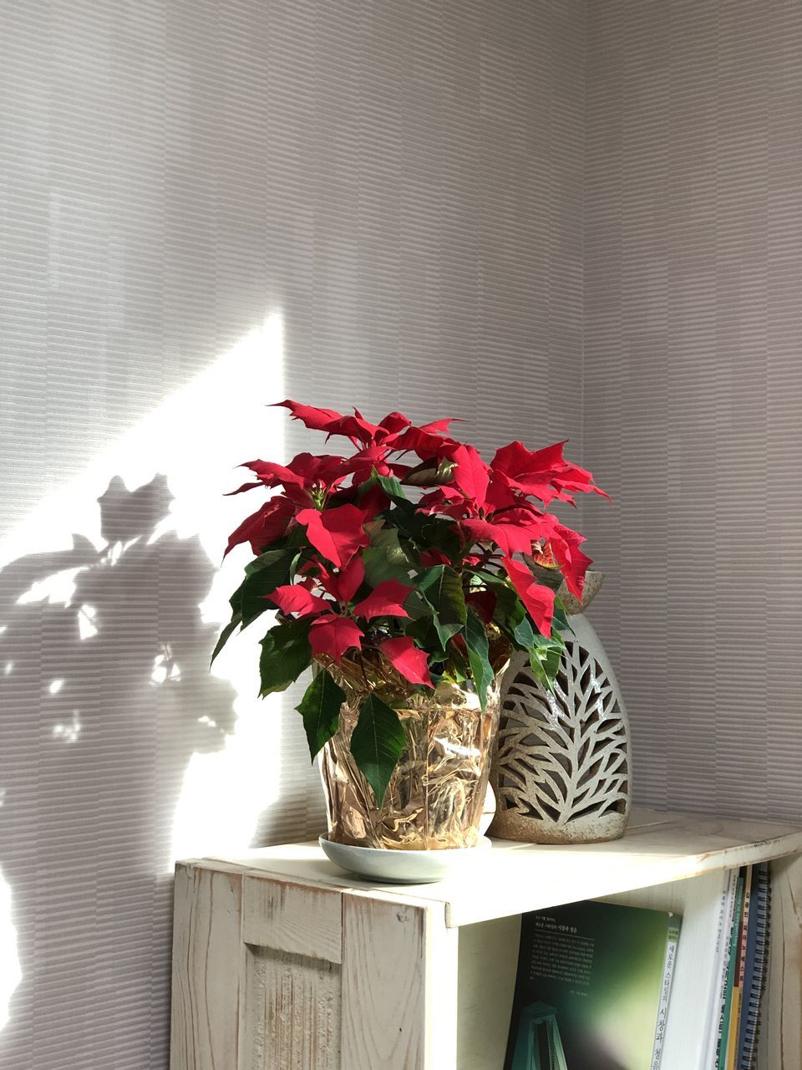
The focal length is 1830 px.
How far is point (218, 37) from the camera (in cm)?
193.0
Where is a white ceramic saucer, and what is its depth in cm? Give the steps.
Position in the image: (399, 860)
Endpoints: (327, 856), (480, 854)
Size in pixels = √((480 - 327)² + (856 - 854)²) = 153 px
True size ≈ 14.1 cm
Distance = focal length × true size / size in pixels = 1830 × 14.1 / 153 = 168.6 cm
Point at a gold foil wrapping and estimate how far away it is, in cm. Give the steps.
Position in the image: (417, 776)
Endpoints: (336, 840), (499, 707)
Size in pixels = √((499 - 336)² + (840 - 707)²) = 210 px
True size ≈ 19.2 cm
Distance = focal length × true size / size in pixels = 1830 × 19.2 / 210 = 167.3 cm
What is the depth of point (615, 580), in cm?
235.7
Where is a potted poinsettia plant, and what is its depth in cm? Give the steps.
Position in the image: (405, 608)
Endpoints: (393, 847), (418, 426)
Size in pixels = √((418 - 393)² + (847 - 426)²) = 422 px
True size ≈ 38.3 cm
Distance = focal length × true size / size in pixels = 1830 × 38.3 / 422 = 166.1 cm
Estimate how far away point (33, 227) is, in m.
1.750
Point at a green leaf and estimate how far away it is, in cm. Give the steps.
Position in the image: (378, 744)
Endpoints: (374, 695), (378, 805)
Size in pixels = √((378 - 374)² + (805 - 695)²) = 110 px
True size ≈ 9.7 cm
Distance = focal length × true size / size in pixels = 1830 × 9.7 / 110 = 161.4 cm
